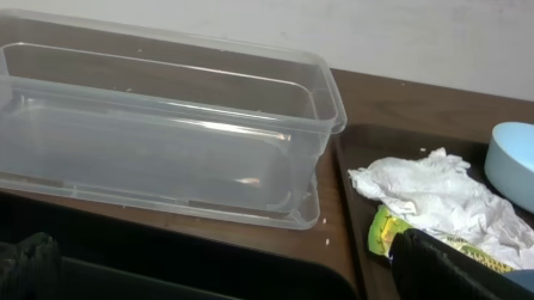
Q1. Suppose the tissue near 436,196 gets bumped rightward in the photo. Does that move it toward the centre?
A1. no

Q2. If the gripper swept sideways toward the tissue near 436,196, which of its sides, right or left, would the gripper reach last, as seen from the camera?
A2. right

